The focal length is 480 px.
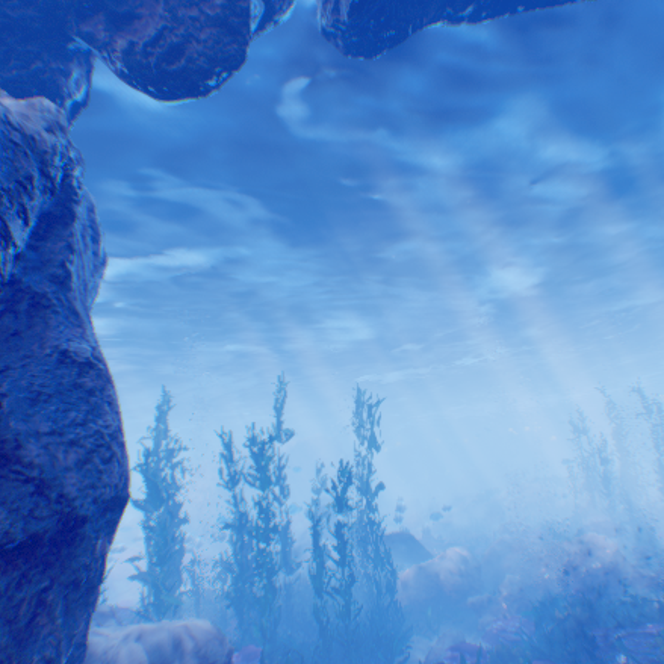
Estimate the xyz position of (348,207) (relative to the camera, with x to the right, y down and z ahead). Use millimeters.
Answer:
(593, -3576, 14680)

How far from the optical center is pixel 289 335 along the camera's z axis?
85.8ft

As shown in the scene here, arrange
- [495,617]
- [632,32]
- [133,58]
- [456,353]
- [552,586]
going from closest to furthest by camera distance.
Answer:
1. [133,58]
2. [632,32]
3. [495,617]
4. [552,586]
5. [456,353]

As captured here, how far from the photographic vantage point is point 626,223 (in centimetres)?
1631

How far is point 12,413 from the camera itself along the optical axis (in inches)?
202

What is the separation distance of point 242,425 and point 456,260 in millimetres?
46948

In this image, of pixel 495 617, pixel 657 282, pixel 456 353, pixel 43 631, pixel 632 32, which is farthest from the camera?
pixel 456 353

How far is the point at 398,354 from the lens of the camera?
1257 inches

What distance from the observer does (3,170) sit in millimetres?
4693

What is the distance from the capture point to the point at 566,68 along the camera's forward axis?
10.0 metres

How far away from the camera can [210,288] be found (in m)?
19.7

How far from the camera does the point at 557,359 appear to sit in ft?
122

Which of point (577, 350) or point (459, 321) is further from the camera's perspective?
point (577, 350)

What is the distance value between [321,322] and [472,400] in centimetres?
3667

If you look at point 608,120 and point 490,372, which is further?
point 490,372

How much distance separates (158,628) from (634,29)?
530 inches

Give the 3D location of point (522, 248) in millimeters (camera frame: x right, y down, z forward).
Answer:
(7235, -3073, 17829)

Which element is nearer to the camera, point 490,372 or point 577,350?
point 577,350

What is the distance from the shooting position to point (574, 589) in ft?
46.3

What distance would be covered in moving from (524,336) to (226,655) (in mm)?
26592

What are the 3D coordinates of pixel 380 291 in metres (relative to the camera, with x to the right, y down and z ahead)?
(2.21, -1.68, 21.02)

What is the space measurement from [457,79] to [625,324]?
24.9m

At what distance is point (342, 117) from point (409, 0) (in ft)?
13.7
